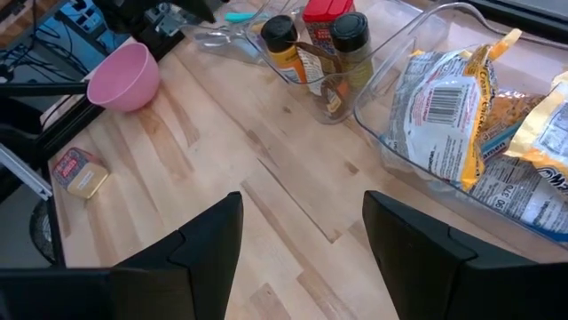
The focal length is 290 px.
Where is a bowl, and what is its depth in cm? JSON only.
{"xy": [125, 98], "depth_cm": 52.7}
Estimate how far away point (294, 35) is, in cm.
36.2
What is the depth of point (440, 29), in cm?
38.0
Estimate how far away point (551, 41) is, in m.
0.34
